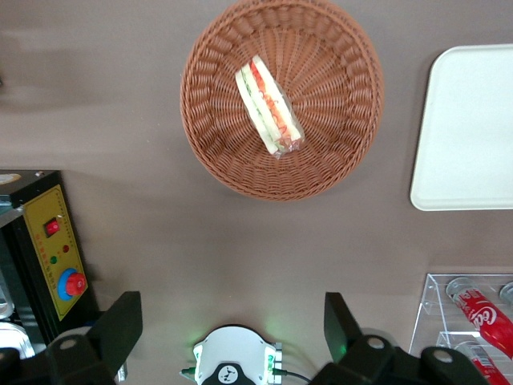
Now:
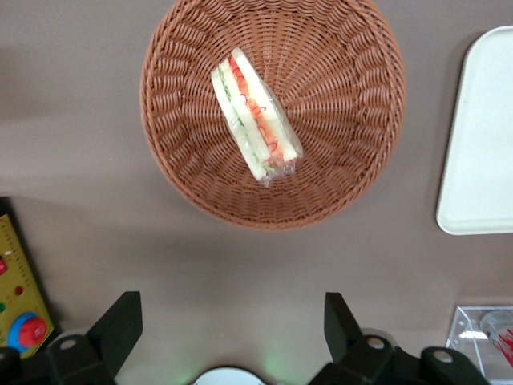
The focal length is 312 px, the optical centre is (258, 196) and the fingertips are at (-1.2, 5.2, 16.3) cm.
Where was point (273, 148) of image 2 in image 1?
[283, 131]
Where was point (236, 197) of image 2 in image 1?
[249, 174]
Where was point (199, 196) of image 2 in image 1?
[221, 171]
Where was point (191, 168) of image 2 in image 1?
[215, 149]
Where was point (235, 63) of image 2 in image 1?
[254, 67]
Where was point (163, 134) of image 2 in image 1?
[195, 120]
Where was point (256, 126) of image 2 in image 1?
[270, 114]
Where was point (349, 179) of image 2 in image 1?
[340, 161]
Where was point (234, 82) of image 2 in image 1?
[254, 81]
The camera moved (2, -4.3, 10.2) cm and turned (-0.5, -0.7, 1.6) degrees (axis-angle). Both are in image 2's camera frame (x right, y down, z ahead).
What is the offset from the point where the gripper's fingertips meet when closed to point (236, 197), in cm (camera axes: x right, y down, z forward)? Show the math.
In image 1: (249, 174)
Lens distortion: small
Without the rotation = (249, 174) rotated by (0.5, 0.7, -1.6) degrees = (252, 171)
Shift in y = 171 - 197 = -26 px
Pixels from centre = 171 - 196 = -25 px
Depth = (focal length · move down - pixels from centre · move ahead) / shift = (312 · (-4.3) - (-25) · 10.2) / (-26) = (-1341.6 - (-255)) / (-26) = -1086.6 / (-26) = 41.8 cm
Right of the camera = (x - centre x) · depth / focal length = (236 - 258) · 41.8 / 312 = -2.9 cm
Down from the camera = (y - centre y) · depth / focal length = (197 - 196) · 41.8 / 312 = 0.1 cm
Offset = (right, down, depth) - fingertips = (-2.9, 0.1, 41.8) - (-1.2, 5.2, 16.3) = (-1.7, -5.1, 25.5) cm
Would the fingertips close on that exact spot? no
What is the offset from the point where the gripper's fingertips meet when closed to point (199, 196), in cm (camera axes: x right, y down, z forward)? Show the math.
In image 1: (221, 171)
Lens distortion: small
Without the rotation = (221, 171) rotated by (0.5, 0.7, -1.6) degrees = (224, 169)
Shift in y = 169 - 196 = -27 px
Pixels from centre = 169 - 196 = -27 px
Depth = (focal length · move down - pixels from centre · move ahead) / shift = (312 · (-4.3) - (-27) · 10.2) / (-27) = (-1341.6 - (-275.4)) / (-27) = -1066.2 / (-27) = 39.5 cm
Right of the camera = (x - centre x) · depth / focal length = (199 - 258) · 39.5 / 312 = -7.5 cm
Down from the camera = (y - centre y) · depth / focal length = (196 - 196) · 39.5 / 312 = 0.0 cm
Offset = (right, down, depth) - fingertips = (-7.5, 0.0, 39.5) - (-1.2, 5.2, 16.3) = (-6.3, -5.2, 23.2) cm
Would the fingertips close on that exact spot? no
